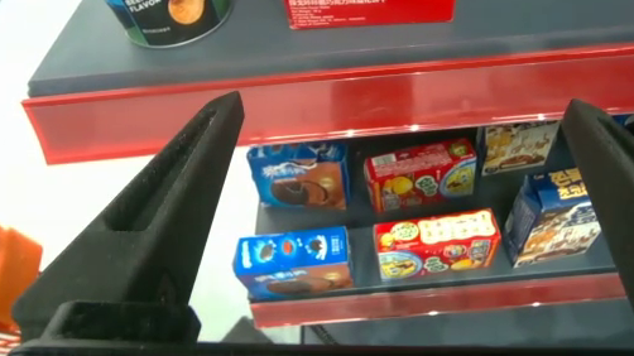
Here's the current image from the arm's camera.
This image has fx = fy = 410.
1. Pushing the red pack leftward: does that bring it nearer the image centre?
yes
2. If the camera pans steadily, which direction, left or right, keeps the red pack in view the longest?
right
